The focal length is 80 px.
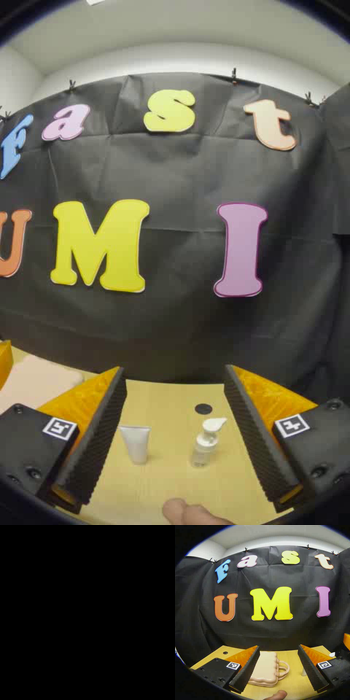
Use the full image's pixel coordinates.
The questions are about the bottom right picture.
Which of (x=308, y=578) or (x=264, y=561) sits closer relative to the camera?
(x=308, y=578)

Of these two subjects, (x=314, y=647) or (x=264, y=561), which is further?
(x=264, y=561)

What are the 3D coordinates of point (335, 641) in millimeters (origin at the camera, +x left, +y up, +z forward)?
(-683, -339, 440)

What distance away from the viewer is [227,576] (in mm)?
676

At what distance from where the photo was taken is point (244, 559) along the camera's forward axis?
63.2cm

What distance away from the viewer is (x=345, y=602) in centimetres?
39.2

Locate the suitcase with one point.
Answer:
[265,668]

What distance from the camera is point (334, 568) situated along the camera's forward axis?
392mm

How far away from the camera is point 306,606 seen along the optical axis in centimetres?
51.4

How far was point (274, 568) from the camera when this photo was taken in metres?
0.57

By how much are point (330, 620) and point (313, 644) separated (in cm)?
29.3

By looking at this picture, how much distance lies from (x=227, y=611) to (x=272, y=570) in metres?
0.57

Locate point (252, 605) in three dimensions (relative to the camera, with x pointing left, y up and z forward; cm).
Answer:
(8.0, 6.4, 61.2)

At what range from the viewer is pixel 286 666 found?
14.61 inches

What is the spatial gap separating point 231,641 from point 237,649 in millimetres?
105

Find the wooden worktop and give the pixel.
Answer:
(293, 682)

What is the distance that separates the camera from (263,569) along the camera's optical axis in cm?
59.4

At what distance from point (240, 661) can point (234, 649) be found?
70.4 centimetres
